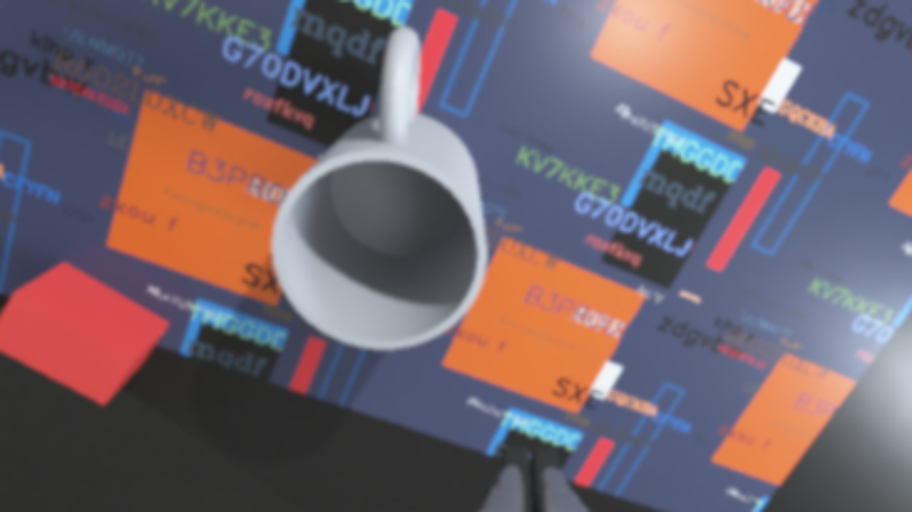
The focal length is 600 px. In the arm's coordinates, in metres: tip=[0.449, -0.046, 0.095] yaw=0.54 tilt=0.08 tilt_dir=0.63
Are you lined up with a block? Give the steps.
Block: pixel (78, 331)
Where the gripper would land: (493, 245)
Gap right in the image ≈ -0.183 m
Gap up in the image ≈ -0.030 m
Image right, in the arm's axes = (cos(yaw), sin(yaw)) = (cos(0.54), sin(0.54)) = (0.858, 0.514)
Image up, in the arm's axes = (-sin(yaw), cos(yaw)) = (-0.514, 0.858)
Move = gap right * image right + gap up * image up = -0.183 * (0.858, 0.514) + (-0.030) * (-0.514, 0.858) = (-0.142, -0.120) m
Goal = tip + move = (0.449, -0.046) + (-0.142, -0.120) = (0.307, -0.166) m
Length of the move = sqrt((-0.142)^2 + (-0.120)^2) = 0.186 m
Lined up (within 0.02 m)? 0.186 >= 0.02, so no
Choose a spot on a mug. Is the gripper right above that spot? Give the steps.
Mug: pixel (386, 222)
Where the gripper would land: (493, 245)
Gap right in the image ≈ -0.051 m
Gap up in the image ≈ 0.012 m
Image right, in the arm's axes = (cos(yaw), sin(yaw)) = (cos(0.54), sin(0.54)) = (0.858, 0.514)
Image up, in the arm's axes = (-sin(yaw), cos(yaw)) = (-0.514, 0.858)
Move = gap right * image right + gap up * image up = -0.051 * (0.858, 0.514) + 0.012 * (-0.514, 0.858) = (-0.050, -0.016) m
Goal = tip + move = (0.449, -0.046) + (-0.050, -0.016) = (0.399, -0.062) m
Length of the move = sqrt((-0.050)^2 + (-0.016)^2) = 0.052 m
Lined up (within 0.02 m)? 0.052 >= 0.02, so no
